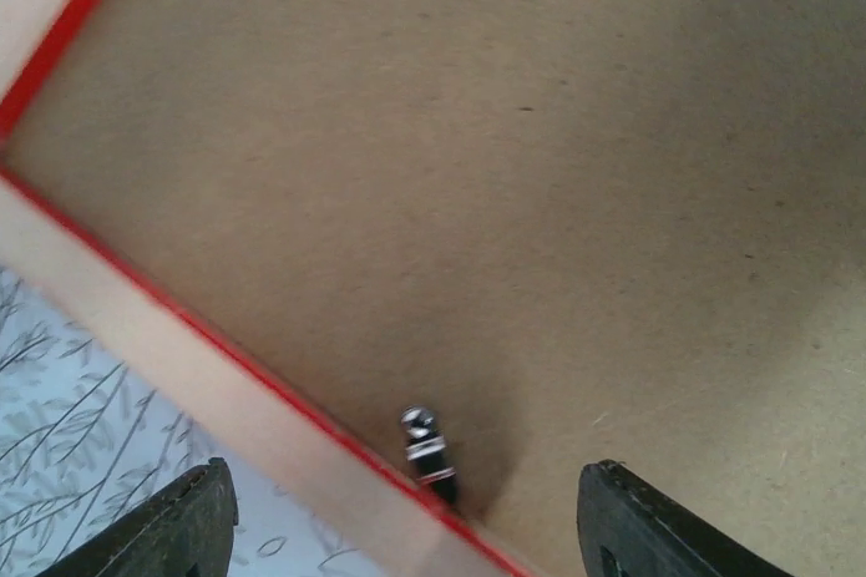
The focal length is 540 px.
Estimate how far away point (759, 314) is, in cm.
11.3
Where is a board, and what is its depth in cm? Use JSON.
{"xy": [562, 198], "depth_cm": 11.6}
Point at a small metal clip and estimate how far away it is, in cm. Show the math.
Location: (428, 453)
Edge pixels: (411, 406), (442, 499)
Size in the image = √((442 - 411)² + (499 - 406)²) = 98 px
Real size ≈ 2.2 cm
Distance from the camera = focal length · real size / size in the image = 540 · 2.2 / 98 = 12.1 cm
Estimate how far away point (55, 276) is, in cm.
12.9
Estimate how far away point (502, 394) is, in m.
0.118
